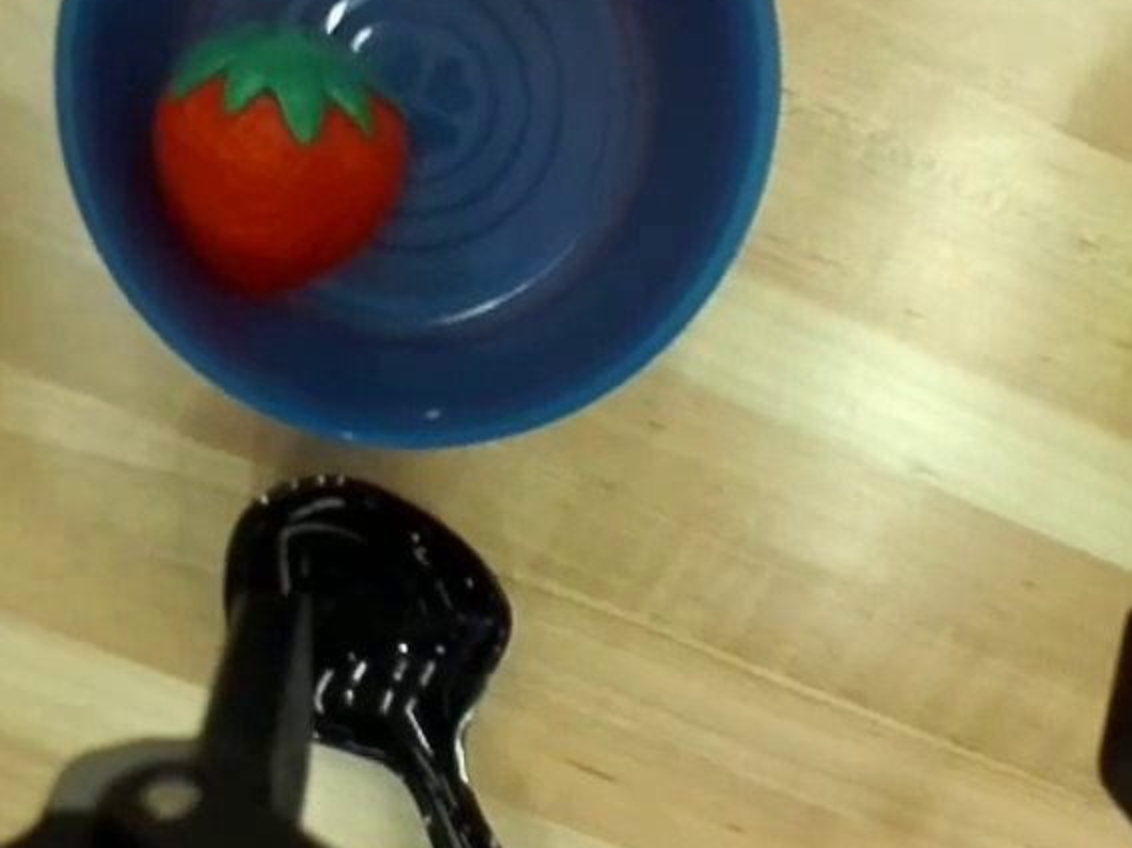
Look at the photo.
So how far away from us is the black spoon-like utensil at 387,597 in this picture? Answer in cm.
30.3 cm.
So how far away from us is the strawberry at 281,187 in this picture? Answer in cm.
25.8 cm.
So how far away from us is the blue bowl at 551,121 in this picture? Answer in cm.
28.6 cm.
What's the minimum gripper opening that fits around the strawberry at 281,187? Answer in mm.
44 mm.
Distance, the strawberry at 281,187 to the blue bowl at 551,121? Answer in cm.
6.0 cm.
